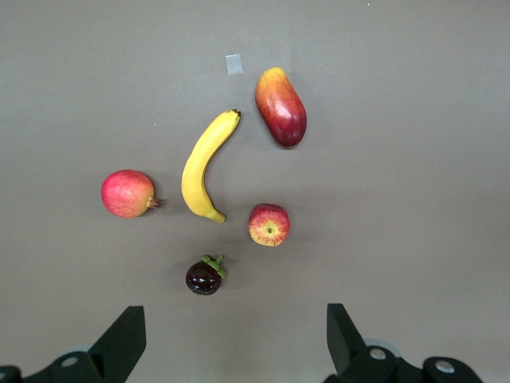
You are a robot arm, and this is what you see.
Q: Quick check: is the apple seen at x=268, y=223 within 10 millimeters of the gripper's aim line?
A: nope
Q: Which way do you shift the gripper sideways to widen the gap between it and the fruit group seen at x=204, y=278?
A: right
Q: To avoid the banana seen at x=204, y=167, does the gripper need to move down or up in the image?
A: down
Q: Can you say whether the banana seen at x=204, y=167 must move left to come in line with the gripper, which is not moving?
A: nope
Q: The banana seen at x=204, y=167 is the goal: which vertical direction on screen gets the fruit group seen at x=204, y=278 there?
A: up
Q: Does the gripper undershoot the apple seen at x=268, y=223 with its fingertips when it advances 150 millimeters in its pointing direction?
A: yep
